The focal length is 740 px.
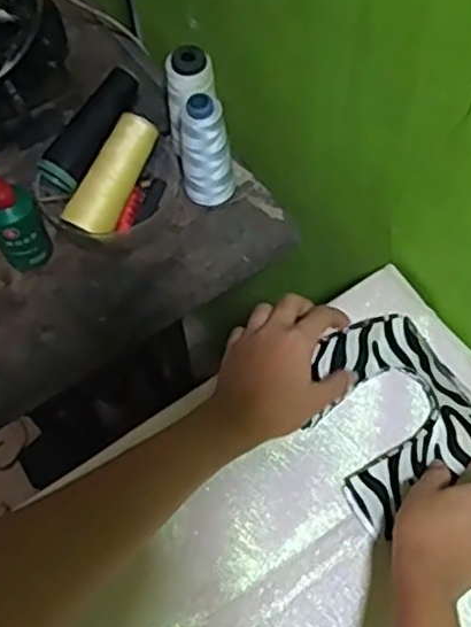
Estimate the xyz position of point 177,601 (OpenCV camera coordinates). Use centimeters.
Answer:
(-4.0, 20.5, 52.7)

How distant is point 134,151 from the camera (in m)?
0.65

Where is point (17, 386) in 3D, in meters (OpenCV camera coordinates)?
(-0.180, 0.061, 0.630)

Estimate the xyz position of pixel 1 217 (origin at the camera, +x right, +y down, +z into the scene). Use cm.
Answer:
(-18.6, -7.7, 60.8)

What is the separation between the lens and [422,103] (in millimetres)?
506

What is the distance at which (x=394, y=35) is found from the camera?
0.49 metres

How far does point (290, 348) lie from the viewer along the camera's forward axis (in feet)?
1.69

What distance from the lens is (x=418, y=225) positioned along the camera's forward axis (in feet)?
1.93

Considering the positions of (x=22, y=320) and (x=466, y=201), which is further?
(x=22, y=320)

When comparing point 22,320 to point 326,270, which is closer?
point 22,320

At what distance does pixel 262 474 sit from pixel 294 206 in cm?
32.7

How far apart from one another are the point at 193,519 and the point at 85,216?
26.9 centimetres

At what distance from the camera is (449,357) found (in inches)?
23.46

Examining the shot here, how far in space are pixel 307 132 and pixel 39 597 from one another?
0.46 metres

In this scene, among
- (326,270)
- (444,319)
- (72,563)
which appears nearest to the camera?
(72,563)

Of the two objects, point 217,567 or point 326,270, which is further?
point 326,270

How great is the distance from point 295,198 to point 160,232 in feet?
0.56

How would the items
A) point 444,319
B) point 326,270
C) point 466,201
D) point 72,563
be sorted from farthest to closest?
point 326,270, point 444,319, point 466,201, point 72,563

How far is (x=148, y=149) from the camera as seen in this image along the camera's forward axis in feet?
2.14

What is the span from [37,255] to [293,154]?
0.26m

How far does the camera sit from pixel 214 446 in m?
0.48

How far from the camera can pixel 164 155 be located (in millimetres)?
690
